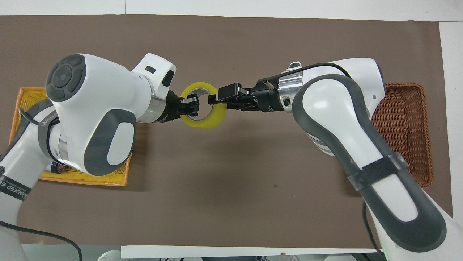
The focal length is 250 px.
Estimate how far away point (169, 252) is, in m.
0.818
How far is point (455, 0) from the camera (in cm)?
88.9
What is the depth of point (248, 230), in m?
0.820
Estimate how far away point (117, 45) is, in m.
0.879
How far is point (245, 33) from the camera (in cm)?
87.9
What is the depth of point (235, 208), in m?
0.833
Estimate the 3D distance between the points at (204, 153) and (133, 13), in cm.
55.7
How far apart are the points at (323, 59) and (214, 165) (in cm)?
53.5
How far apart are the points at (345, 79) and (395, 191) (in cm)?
15.9
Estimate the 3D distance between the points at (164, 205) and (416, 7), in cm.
113.6
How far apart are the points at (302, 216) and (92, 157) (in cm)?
69.4
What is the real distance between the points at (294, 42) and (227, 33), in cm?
24.2
